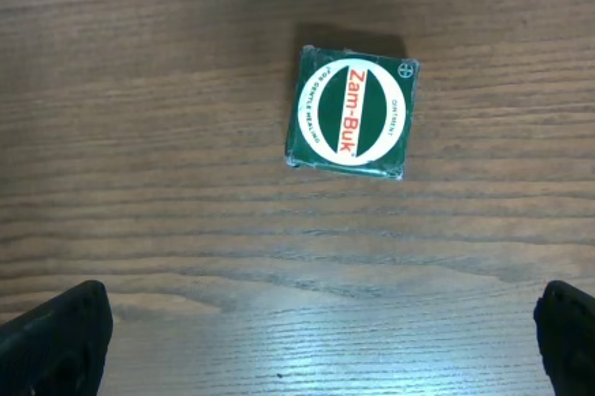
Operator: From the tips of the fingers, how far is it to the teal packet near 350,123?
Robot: around 14.4 cm
